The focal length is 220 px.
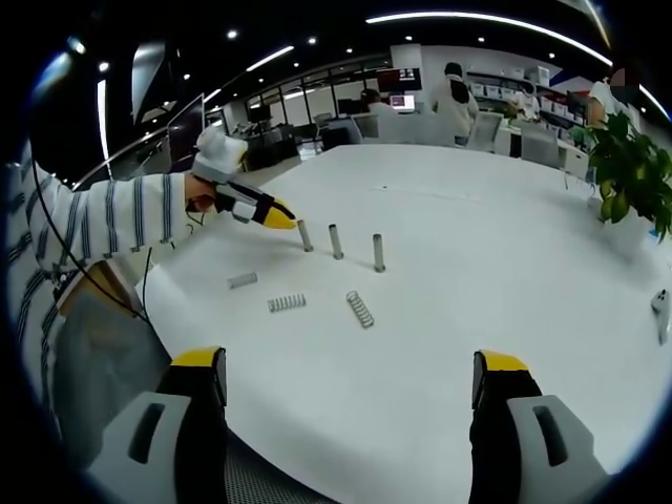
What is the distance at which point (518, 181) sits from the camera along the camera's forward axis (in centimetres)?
52.7

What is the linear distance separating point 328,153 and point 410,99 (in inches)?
104.37

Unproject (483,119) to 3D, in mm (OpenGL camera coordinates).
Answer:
(1124, 1117, -1290)

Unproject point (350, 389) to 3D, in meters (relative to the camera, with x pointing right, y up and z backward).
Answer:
(0.005, -0.131, -0.192)

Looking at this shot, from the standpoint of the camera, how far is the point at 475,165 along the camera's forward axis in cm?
66.2

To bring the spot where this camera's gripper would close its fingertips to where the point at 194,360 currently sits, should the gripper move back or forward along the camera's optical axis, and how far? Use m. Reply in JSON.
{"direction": "back", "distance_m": 0.051}

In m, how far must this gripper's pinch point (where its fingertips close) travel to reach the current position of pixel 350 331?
0.125

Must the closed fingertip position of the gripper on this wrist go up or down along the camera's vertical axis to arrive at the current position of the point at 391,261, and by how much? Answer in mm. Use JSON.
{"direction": "up", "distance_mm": 54}

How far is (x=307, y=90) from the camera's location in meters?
4.603

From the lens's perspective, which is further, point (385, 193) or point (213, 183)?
point (385, 193)

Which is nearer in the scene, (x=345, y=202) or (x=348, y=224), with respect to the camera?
(x=348, y=224)

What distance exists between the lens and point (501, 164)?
67.1cm

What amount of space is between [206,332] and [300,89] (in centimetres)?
633.7

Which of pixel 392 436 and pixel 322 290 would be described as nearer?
pixel 392 436

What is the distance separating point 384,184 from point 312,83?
586.1 centimetres

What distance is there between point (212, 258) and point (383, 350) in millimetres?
401

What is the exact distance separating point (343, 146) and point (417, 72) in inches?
100.33

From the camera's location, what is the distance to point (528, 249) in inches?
11.63

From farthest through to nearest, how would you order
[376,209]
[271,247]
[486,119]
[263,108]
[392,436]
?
[263,108]
[486,119]
[376,209]
[271,247]
[392,436]

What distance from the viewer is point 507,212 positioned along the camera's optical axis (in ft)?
1.289

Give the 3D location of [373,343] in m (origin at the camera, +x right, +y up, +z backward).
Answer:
(0.031, -0.096, -0.231)

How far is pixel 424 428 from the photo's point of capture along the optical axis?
0.479 ft

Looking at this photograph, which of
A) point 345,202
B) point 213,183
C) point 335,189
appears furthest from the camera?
point 335,189

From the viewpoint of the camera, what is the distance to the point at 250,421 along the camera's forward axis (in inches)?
6.62

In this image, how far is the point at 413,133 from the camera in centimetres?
115.3

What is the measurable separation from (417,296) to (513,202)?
16.18 inches

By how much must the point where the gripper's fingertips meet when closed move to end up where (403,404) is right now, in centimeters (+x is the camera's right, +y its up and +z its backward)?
(5.1, -7.7, -4.5)
